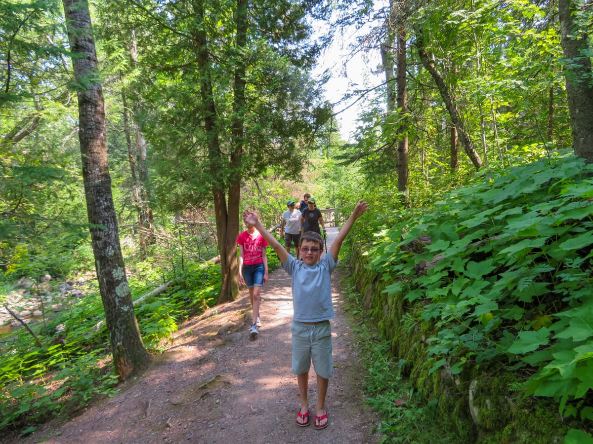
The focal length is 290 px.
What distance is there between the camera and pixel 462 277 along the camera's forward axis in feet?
8.41

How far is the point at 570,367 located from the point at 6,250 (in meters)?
7.07

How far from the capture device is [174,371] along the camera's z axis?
4621 millimetres

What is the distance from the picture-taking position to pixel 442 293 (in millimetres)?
2512

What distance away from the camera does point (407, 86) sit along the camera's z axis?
33.0ft

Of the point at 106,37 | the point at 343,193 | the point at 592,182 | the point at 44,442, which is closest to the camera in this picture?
the point at 592,182

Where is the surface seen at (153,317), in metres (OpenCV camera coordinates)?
(-2.96, 1.99, 6.00)

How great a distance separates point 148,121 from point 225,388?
18.5 feet

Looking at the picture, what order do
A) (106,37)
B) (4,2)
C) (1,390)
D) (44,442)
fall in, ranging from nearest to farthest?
1. (4,2)
2. (44,442)
3. (1,390)
4. (106,37)

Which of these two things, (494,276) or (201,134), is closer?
(494,276)

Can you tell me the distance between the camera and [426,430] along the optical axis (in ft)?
7.93

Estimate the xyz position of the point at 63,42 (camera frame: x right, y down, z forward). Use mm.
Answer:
(-3851, -2963, 4781)

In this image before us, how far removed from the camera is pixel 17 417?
4.28m

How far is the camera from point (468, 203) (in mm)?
3520

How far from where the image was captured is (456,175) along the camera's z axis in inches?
293

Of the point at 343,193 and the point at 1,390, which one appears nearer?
the point at 1,390

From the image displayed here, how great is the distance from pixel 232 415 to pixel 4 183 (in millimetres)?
4144

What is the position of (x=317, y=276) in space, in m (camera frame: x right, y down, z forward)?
(0.20, 0.51, 2.74)

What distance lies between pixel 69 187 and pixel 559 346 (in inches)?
311

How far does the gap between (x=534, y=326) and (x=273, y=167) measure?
20.6ft

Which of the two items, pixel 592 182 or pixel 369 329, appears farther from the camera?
pixel 369 329

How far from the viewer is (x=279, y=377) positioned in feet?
13.0

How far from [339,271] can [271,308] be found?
338 centimetres
